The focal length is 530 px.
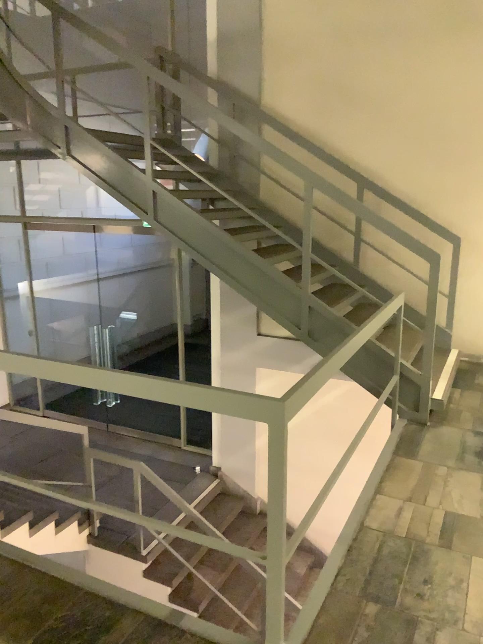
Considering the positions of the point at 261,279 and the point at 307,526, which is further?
the point at 261,279

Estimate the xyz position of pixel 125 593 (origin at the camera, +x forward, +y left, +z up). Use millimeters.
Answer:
(2018, 433, -1054)

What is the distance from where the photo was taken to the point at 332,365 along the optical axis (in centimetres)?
201

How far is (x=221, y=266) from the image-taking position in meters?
4.06

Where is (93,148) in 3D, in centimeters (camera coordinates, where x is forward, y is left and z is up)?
(438, 121, 136)

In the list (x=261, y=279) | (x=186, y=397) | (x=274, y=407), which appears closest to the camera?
(x=274, y=407)

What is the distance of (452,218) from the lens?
4648mm

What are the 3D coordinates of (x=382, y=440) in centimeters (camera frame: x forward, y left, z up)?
(287, -76, -67)

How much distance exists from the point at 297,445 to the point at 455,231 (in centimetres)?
300

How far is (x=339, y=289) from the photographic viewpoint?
4441mm

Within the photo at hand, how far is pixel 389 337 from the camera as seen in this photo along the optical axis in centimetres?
350

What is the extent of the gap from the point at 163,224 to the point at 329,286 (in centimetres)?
147

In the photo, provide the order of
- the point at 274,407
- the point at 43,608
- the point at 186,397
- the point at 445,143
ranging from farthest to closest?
the point at 445,143, the point at 43,608, the point at 186,397, the point at 274,407

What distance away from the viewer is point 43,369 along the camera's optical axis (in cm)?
209

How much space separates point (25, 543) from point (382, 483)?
1764mm

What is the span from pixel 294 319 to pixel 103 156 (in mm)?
2051

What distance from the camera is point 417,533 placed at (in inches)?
94.6

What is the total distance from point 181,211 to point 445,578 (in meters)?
3.01

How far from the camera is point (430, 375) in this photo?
403cm

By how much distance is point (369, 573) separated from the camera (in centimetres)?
215

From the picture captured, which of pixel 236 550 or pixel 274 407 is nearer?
pixel 274 407

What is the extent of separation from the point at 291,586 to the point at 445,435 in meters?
1.86

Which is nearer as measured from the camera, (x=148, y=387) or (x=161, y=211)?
(x=148, y=387)
